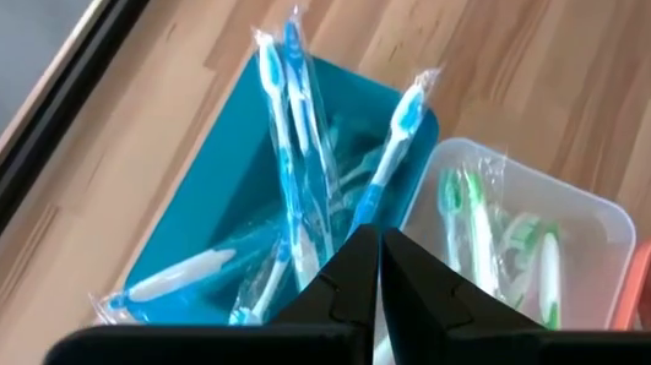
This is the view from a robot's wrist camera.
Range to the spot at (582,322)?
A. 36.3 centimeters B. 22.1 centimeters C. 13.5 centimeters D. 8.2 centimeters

B

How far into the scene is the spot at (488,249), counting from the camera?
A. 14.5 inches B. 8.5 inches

B

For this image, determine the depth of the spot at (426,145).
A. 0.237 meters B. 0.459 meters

A

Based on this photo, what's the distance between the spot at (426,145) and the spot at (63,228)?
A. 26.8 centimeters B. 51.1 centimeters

A

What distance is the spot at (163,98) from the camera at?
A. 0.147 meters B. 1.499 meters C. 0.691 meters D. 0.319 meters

D

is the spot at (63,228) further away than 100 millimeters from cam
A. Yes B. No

A

